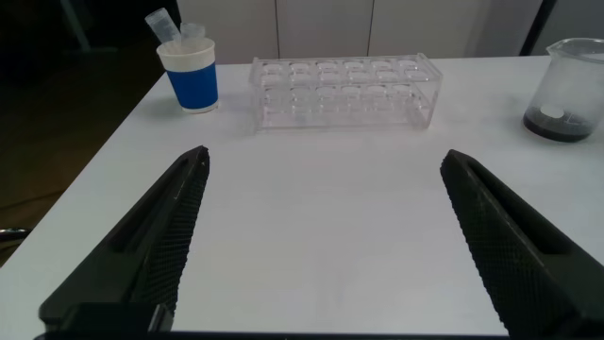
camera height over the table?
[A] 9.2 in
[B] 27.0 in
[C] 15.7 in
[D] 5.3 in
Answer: [A] 9.2 in
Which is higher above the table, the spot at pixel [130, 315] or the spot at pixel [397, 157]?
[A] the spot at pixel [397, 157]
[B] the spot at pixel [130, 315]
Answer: [B] the spot at pixel [130, 315]
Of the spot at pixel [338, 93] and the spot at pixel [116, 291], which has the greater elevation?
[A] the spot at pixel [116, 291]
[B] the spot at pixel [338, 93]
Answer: [A] the spot at pixel [116, 291]
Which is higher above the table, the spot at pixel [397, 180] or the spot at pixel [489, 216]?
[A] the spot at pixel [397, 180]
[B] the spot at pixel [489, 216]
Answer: [B] the spot at pixel [489, 216]
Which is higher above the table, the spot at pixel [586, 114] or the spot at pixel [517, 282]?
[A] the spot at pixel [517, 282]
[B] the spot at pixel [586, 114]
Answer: [A] the spot at pixel [517, 282]
